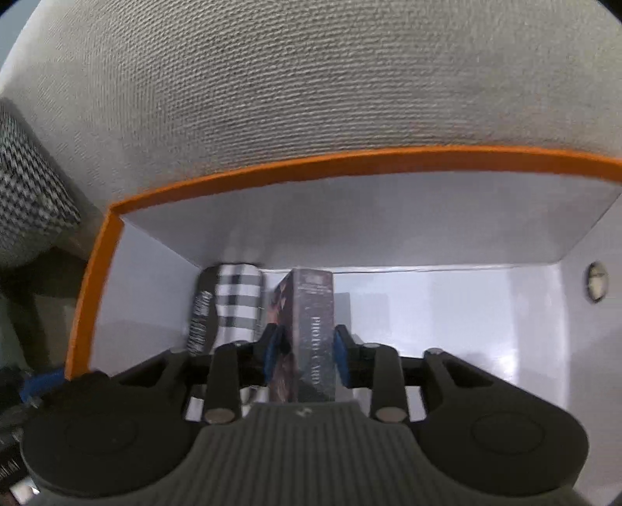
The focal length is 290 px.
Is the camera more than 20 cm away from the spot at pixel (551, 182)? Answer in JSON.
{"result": false}
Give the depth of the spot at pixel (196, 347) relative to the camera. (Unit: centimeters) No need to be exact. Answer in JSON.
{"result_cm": 23}
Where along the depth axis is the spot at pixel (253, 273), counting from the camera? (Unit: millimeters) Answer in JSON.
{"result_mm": 240}
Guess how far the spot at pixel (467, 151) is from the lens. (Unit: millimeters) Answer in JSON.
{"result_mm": 104}
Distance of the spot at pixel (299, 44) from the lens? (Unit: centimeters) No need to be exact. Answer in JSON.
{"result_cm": 9}
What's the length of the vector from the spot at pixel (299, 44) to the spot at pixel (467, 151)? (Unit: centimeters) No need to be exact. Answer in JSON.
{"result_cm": 8}
